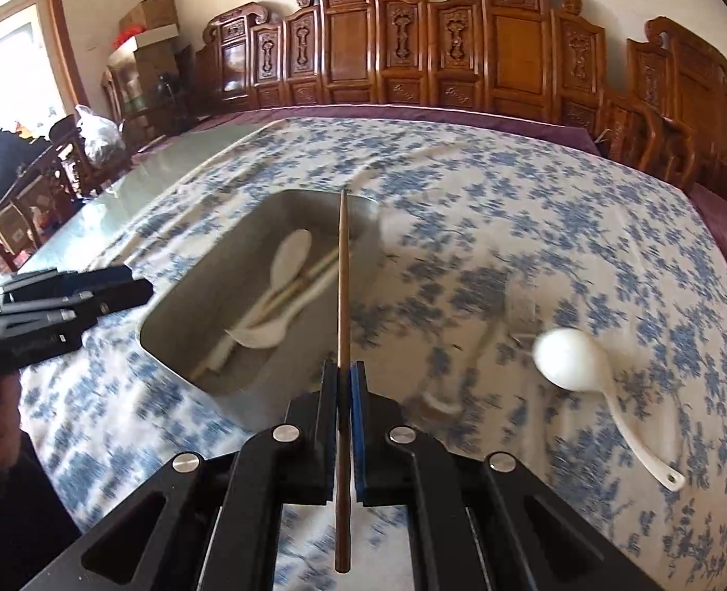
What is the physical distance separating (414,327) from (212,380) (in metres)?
0.16

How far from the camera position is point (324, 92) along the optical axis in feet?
4.07

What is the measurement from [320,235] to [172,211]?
293mm

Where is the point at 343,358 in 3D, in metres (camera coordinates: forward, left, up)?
(0.124, 0.008, -0.025)

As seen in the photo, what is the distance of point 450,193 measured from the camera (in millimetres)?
375

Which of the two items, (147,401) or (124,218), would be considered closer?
(147,401)

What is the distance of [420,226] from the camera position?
0.33m

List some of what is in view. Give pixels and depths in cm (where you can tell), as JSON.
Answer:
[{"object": "dark brown chopstick", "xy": [344, 265]}, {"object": "tray", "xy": [174, 338], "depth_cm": 22.8}, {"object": "white ceramic spoon", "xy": [574, 358], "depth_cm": 17.9}]

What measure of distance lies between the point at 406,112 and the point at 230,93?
108.9 cm

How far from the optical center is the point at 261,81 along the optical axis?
1.32 metres

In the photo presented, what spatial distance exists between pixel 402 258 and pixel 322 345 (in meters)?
0.12

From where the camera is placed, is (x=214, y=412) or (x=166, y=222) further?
(x=166, y=222)

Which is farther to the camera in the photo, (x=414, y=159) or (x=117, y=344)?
(x=414, y=159)

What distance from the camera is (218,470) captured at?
0.07 m

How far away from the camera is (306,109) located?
3.967 ft

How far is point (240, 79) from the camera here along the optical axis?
4.464ft

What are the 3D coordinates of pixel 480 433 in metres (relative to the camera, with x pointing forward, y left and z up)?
(0.180, -0.075, -0.087)

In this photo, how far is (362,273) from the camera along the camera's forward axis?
0.26 metres
